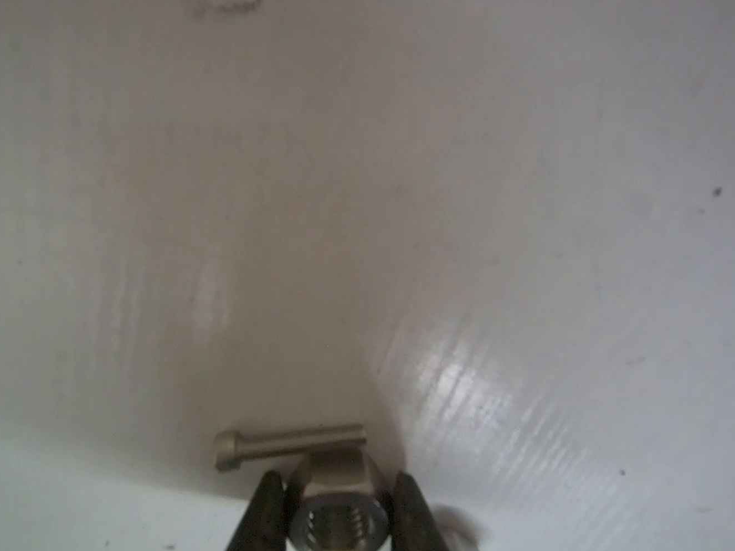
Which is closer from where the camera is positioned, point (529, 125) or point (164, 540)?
point (529, 125)

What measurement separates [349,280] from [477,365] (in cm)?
3.6

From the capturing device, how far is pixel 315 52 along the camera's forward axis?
64 millimetres

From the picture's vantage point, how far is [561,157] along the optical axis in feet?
0.24

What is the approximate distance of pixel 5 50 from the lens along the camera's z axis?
0.191 feet

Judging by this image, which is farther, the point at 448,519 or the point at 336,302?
the point at 448,519

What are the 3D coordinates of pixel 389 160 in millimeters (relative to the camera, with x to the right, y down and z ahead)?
(4, -20, 71)

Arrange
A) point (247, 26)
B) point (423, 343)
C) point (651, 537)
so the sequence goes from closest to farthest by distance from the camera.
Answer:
point (247, 26) < point (423, 343) < point (651, 537)

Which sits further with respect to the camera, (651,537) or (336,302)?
(651,537)

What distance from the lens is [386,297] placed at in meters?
0.08

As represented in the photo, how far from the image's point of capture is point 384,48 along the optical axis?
0.212 ft

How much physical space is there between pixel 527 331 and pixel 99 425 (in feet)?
0.33

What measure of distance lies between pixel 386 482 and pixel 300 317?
0.05m

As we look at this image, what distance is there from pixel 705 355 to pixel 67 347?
144 millimetres

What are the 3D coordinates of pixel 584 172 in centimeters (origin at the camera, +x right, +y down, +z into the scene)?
(4.1, -1.8, 7.4)

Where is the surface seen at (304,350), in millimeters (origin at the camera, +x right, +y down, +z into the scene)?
(-14, 16, 82)

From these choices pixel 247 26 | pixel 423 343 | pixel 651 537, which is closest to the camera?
pixel 247 26

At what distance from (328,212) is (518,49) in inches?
1.66

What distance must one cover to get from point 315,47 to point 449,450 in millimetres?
89

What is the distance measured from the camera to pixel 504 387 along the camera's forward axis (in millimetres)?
90

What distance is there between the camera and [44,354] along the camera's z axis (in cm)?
7.5

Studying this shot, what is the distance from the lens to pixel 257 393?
0.276ft

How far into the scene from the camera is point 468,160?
72 millimetres
